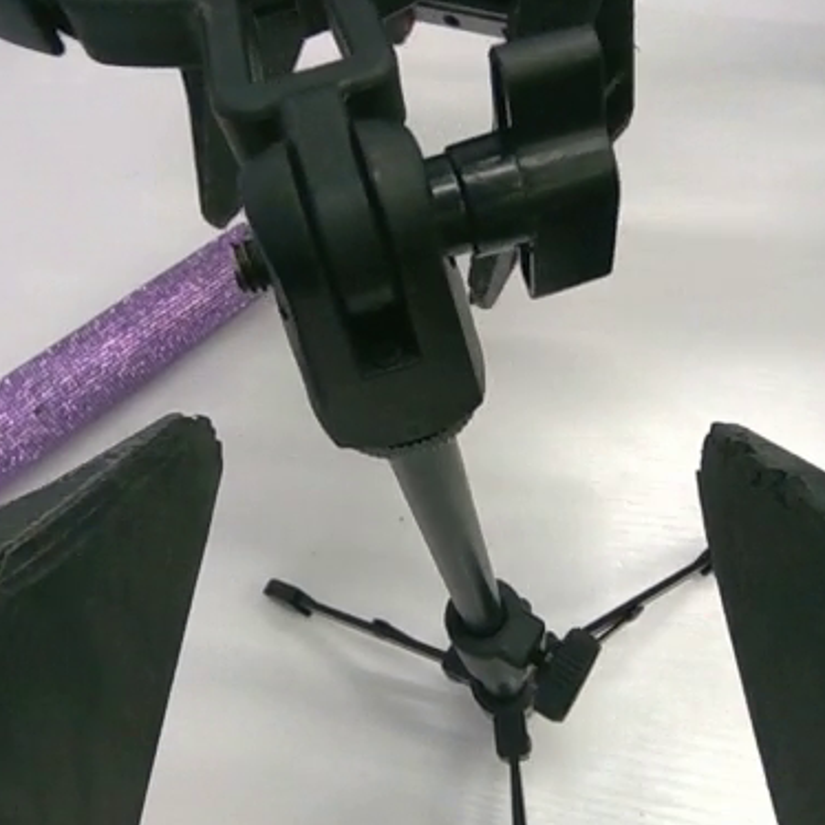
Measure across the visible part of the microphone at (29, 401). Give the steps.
True size ~ 4.0 cm
Edge pixels: (11, 371), (57, 446)
Apparent size = sqrt((57 - 11)**2 + (446 - 371)**2) = 88 px
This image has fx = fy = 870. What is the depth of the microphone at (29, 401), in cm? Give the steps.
Distance from the camera = focal length * true size / apparent size = 870 * 4.0 / 88 = 39.5 cm
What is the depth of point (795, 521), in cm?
10.6
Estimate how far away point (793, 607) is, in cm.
10.8
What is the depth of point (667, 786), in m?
0.319
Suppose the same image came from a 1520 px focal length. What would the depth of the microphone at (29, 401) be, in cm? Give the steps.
Distance from the camera = focal length * true size / apparent size = 1520 * 4.0 / 88 = 69.1 cm
